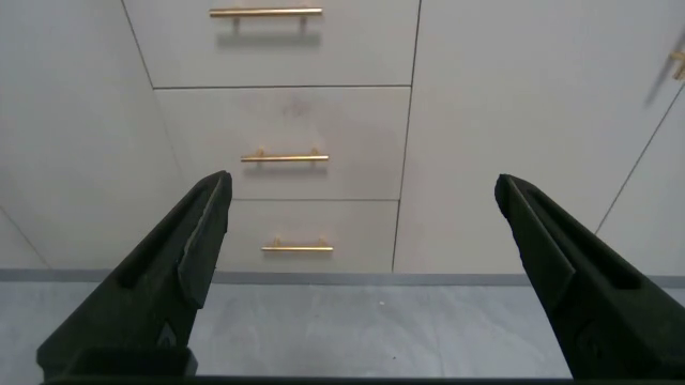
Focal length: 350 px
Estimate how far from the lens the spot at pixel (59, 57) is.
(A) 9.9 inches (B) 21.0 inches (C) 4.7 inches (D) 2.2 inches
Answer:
(B) 21.0 inches
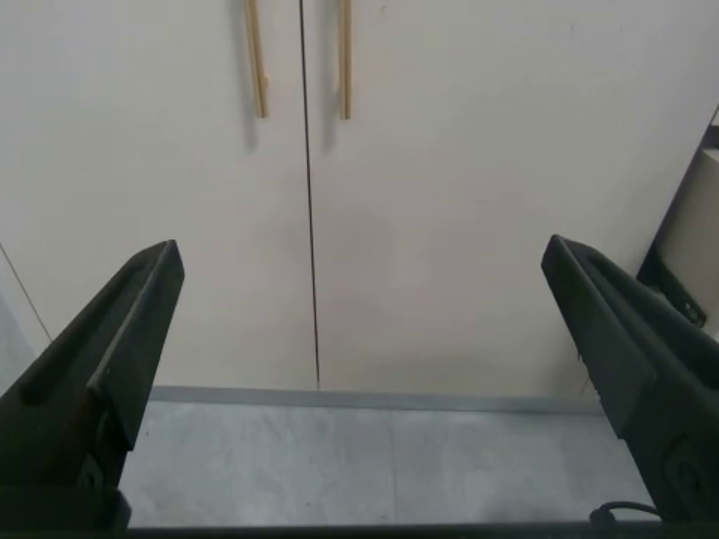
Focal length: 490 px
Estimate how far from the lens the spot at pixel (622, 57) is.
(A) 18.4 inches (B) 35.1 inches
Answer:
(A) 18.4 inches
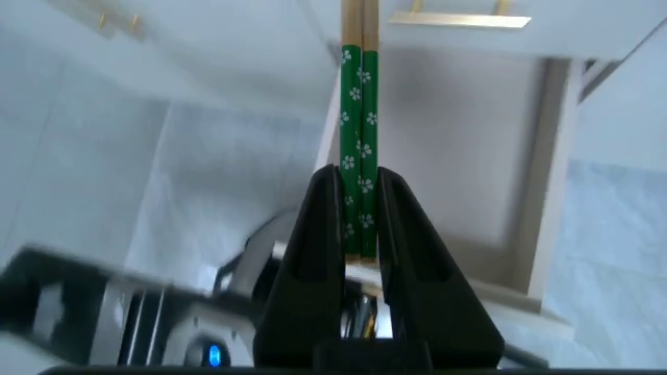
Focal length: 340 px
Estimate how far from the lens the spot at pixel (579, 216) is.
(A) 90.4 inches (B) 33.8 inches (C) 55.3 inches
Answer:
(B) 33.8 inches
